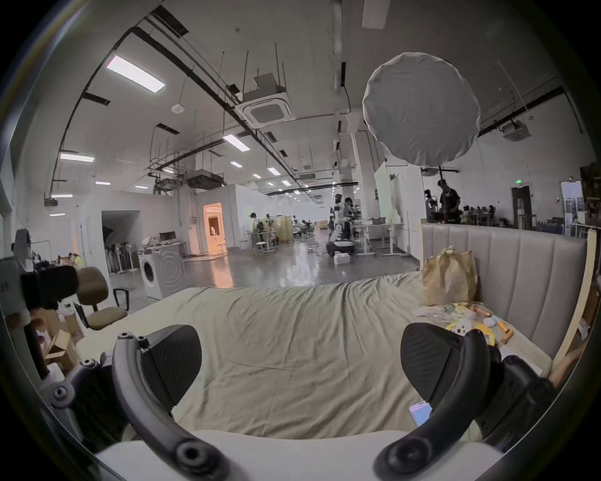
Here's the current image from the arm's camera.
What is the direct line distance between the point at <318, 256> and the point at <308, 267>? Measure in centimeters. 95.5
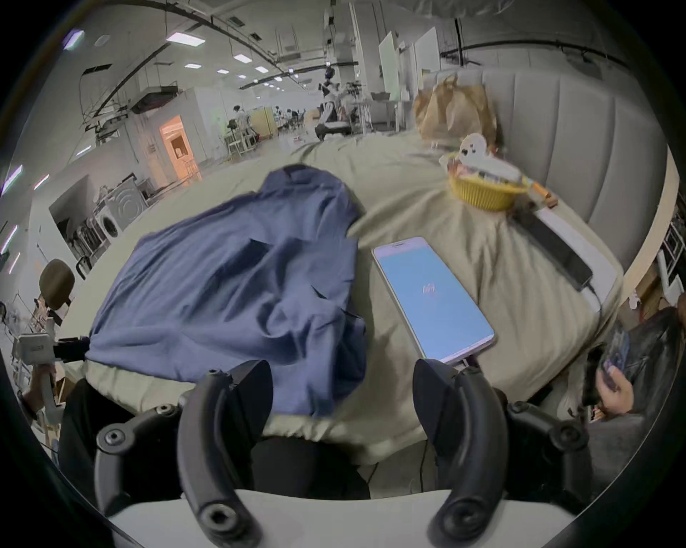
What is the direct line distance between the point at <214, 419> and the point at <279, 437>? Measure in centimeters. 10.7
